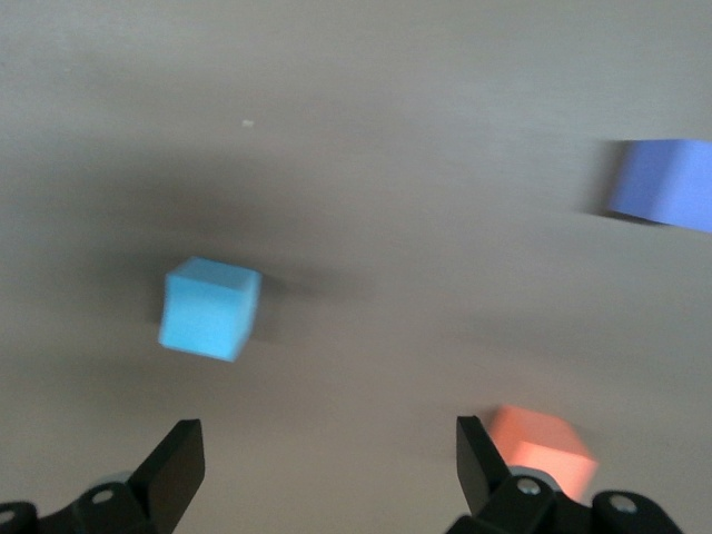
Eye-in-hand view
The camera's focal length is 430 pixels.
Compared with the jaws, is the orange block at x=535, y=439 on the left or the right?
Should be right.
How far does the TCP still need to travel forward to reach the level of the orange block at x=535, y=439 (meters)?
0.208 m from the fingertips.
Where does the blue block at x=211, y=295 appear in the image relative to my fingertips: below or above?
The blue block at x=211, y=295 appears above the fingertips in the image.
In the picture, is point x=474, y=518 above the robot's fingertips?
No.
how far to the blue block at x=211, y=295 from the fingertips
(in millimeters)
The blue block at x=211, y=295 is 211 mm away.
